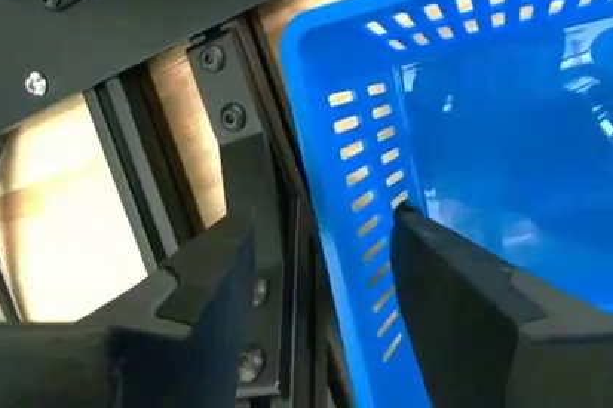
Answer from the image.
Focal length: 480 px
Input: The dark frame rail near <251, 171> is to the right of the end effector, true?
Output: no
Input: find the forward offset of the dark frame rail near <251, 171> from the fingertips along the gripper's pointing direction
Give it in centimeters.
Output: ~4.4 centimeters
